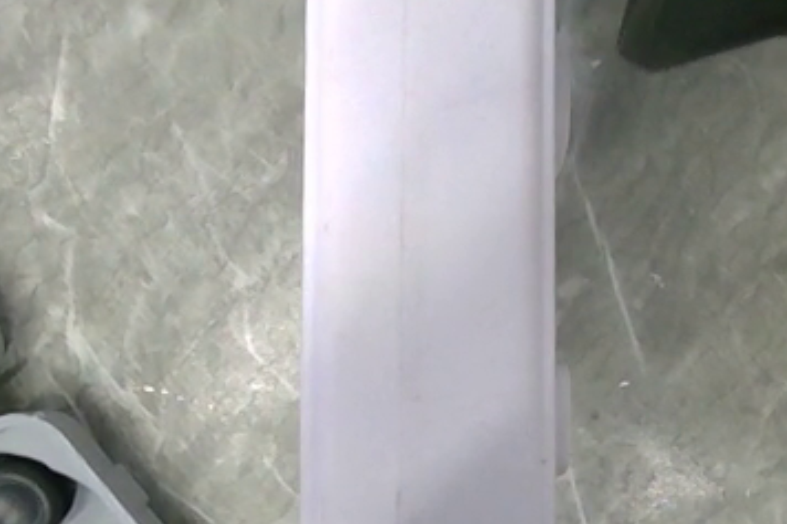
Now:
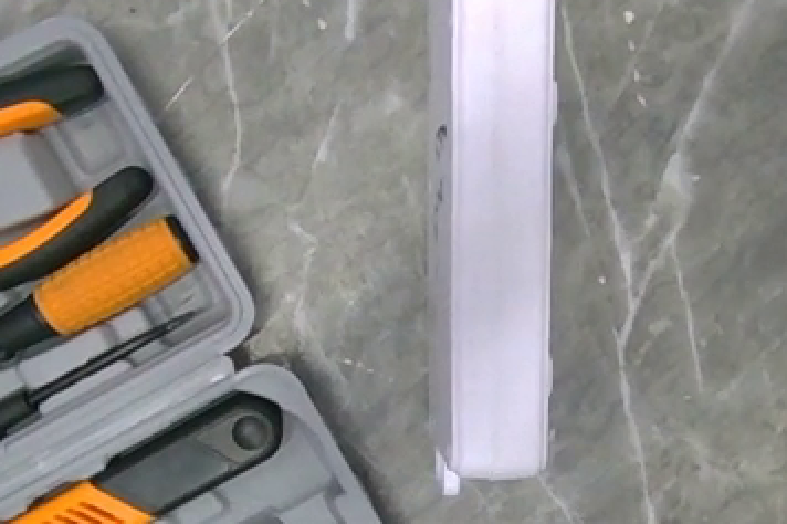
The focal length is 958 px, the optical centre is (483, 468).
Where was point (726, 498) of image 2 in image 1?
[699, 516]
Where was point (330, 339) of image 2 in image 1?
[120, 362]
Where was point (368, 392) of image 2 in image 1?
[182, 426]
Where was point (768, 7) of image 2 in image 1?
out of view
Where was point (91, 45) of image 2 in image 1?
out of view
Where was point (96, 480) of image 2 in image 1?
out of view
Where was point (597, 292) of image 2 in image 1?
hidden
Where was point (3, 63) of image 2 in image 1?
out of view
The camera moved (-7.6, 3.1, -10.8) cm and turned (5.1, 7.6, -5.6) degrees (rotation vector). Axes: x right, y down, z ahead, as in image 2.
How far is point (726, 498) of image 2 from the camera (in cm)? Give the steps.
Match in image 1: (699, 516)
Lens distortion: small
With the camera's turn undone = (699, 516) rotated by (-5.1, -7.6, 5.6) degrees = (560, 615)
Parallax in x = 560 - 726 = -166 px
Pixels from centre = 560 - 483 = 77 px
Depth = (focal length * move right - pixels from centre * move ahead) / parallax = (958 * (-7.6) - 77 * (-10.8)) / (-166) = (-7280.8 - (-831.6)) / (-166) = -6449.2 / (-166) = 38.9 cm
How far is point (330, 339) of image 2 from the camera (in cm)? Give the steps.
Match in image 1: (120, 362)
Lens distortion: small
With the camera's turn undone = (120, 362) rotated by (-5.1, -7.6, 5.6) degrees = (-21, 401)
Parallax in x = -21 - 330 = -351 px
Pixels from centre = -21 - 483 = -504 px
Depth = (focal length * move right - pixels from centre * move ahead) / parallax = (958 * (-7.6) - (-504) * (-10.8)) / (-351) = (-7280.8 - 5443.2) / (-351) = -12724 / (-351) = 36.3 cm
